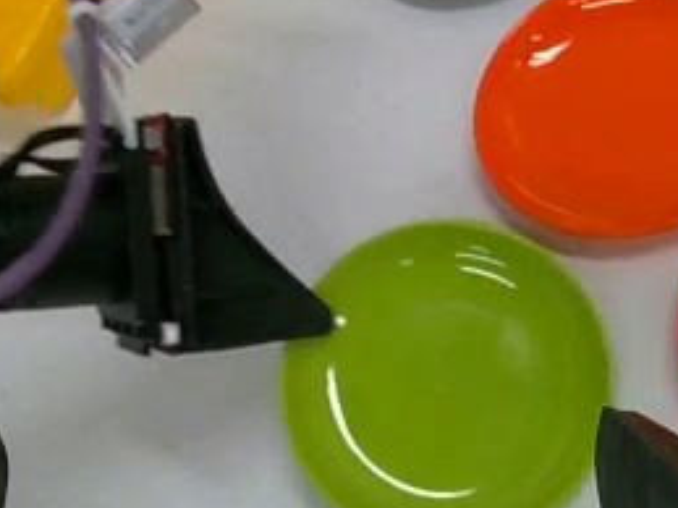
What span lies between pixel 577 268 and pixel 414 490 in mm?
129

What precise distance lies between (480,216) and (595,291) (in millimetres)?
74

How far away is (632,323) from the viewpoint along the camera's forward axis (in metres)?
0.465

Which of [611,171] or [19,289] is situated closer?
[19,289]

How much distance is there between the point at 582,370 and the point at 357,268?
0.118 metres

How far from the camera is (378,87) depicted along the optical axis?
58.2 centimetres

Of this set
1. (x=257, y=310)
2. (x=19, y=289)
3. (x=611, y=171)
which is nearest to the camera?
(x=19, y=289)

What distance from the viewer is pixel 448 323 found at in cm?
49.4

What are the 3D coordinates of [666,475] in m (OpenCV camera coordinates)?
(0.037, 0.025, 0.117)

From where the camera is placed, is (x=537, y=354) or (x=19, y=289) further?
(x=537, y=354)

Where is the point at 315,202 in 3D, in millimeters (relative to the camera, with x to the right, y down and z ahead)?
(-13, -27, 567)

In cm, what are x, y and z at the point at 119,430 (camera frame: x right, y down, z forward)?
(-12.0, 9.6, 55.8)

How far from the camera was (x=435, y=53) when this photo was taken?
0.575 metres

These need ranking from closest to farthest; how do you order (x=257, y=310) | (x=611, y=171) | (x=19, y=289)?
(x=19, y=289), (x=257, y=310), (x=611, y=171)

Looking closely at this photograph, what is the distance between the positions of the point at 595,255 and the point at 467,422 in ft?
0.326

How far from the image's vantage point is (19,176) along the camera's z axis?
15.56 inches

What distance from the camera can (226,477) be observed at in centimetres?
51.8

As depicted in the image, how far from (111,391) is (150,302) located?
18.3 centimetres

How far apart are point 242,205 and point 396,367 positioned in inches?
5.90

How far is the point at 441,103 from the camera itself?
1.838ft

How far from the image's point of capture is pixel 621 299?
1.548ft

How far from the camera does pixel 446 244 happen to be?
500 millimetres
